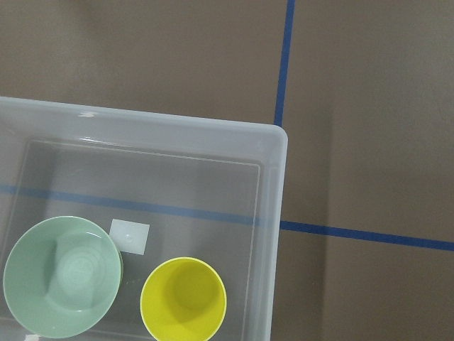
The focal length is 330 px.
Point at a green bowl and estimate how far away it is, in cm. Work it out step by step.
Pixel: (64, 268)
Edges: (21, 236), (102, 317)
Apparent size = sqrt((102 - 21)^2 + (317 - 236)^2) = 115 px
Real size ≈ 12.2 cm
Depth = focal length * real size / apparent size = 330 * 12.2 / 115 = 35.0 cm
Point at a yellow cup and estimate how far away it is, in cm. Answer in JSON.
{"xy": [183, 298], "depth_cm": 36.3}
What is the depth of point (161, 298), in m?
0.344
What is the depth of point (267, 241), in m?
0.314
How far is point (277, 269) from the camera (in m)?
0.375
